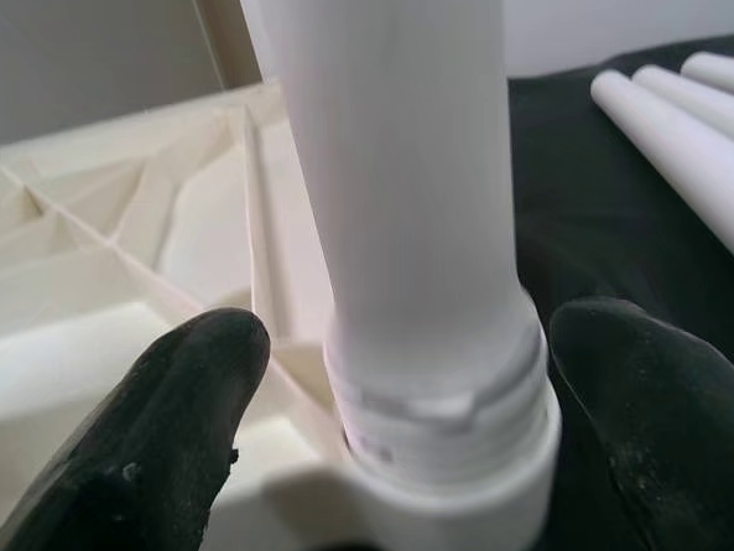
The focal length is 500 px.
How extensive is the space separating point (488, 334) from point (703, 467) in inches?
1.45

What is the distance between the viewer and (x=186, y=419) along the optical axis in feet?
0.22

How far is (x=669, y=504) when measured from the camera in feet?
0.22

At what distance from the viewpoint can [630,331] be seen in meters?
0.08

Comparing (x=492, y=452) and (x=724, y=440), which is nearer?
(x=724, y=440)

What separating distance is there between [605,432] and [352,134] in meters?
0.06

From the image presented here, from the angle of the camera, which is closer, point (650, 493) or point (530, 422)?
point (650, 493)

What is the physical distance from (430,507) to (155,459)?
2.35 inches

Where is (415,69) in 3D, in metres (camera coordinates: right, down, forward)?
(0.006, -0.027, 0.066)

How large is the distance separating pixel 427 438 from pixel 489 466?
0.01 metres

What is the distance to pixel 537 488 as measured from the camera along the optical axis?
0.10 m

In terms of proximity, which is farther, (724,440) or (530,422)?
(530,422)

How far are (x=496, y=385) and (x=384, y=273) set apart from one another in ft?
0.10

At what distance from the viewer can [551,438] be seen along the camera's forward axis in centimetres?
10.6

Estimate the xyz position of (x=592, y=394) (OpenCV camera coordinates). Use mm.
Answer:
(38, 20, 85)

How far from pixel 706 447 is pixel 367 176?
2.22 inches

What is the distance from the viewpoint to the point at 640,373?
74mm

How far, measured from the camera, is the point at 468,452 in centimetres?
9.4

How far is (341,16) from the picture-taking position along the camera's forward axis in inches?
2.49

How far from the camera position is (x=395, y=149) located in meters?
0.07

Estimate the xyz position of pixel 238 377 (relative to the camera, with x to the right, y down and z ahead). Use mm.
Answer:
(-22, 17, 85)
